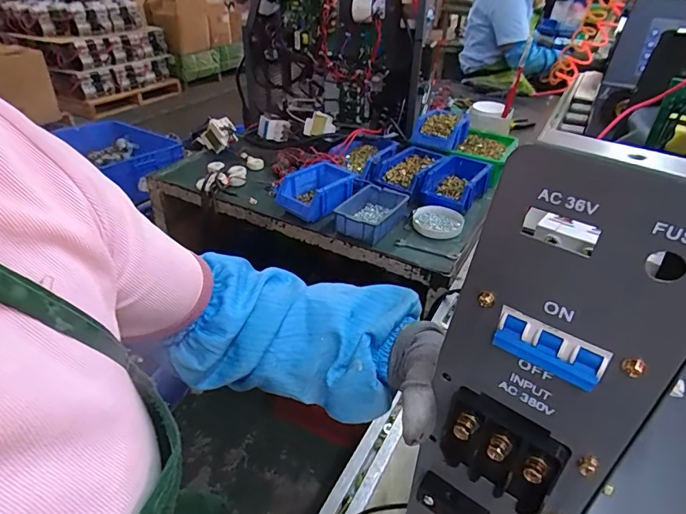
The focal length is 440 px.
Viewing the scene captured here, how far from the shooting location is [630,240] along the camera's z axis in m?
0.177

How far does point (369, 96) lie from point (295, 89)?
0.894 feet

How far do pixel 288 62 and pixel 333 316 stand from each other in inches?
46.21

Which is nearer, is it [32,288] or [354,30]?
[32,288]

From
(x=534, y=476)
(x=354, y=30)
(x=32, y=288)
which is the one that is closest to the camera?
(x=32, y=288)

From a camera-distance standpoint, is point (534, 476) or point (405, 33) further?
point (405, 33)

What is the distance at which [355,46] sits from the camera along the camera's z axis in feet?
4.165

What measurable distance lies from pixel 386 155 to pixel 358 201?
19.1 cm

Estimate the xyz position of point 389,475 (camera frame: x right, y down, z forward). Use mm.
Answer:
(54, 252, 508)

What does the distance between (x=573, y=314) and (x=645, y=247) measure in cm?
4.6

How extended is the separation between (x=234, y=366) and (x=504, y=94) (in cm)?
186.9

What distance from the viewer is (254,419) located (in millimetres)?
1372

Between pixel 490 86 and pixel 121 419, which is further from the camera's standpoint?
pixel 490 86

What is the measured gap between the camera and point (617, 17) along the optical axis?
162.3 cm

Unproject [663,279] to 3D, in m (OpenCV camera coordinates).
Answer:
(0.128, 0.009, 0.177)

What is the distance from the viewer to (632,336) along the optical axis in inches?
7.63

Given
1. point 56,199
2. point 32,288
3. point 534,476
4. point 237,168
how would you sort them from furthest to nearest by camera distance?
point 237,168 → point 534,476 → point 56,199 → point 32,288

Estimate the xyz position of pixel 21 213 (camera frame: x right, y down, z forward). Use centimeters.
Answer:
(-15.0, -2.0, 20.6)

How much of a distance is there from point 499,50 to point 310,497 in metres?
2.019

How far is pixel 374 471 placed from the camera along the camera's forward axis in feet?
1.700

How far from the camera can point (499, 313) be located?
23.4cm

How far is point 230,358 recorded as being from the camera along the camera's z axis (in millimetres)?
384

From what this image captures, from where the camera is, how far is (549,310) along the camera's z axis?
8.40 inches
